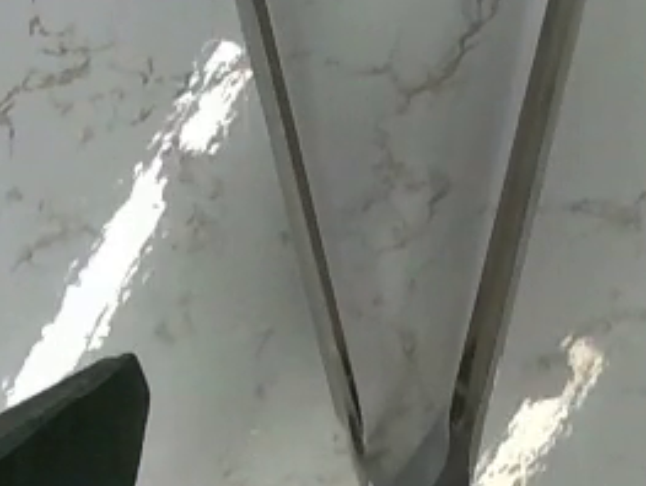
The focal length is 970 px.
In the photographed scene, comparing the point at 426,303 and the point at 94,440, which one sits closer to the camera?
the point at 94,440

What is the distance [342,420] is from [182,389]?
0.034 meters

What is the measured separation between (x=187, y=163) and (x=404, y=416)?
0.230 ft

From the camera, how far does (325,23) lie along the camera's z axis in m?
0.196

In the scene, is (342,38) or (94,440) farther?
(342,38)

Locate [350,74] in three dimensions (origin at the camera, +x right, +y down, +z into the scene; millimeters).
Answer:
(6, -34, 198)

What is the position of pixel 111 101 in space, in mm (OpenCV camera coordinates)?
(-42, -28, 200)

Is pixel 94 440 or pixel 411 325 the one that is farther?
pixel 411 325

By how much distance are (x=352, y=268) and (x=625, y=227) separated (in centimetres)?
5.9

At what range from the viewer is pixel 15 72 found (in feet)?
0.654

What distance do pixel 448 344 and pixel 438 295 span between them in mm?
11

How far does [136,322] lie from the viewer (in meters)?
0.206

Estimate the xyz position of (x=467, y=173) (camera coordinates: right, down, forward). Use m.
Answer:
(0.030, -0.015, 0.200)

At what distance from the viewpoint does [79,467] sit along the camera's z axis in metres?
0.127

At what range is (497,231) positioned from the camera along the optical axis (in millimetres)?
201

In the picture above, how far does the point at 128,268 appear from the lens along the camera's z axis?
0.669 ft

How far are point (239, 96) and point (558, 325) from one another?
82 mm

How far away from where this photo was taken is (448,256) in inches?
7.95

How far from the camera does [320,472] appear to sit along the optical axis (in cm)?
20.9

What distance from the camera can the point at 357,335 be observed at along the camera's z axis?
0.205 metres
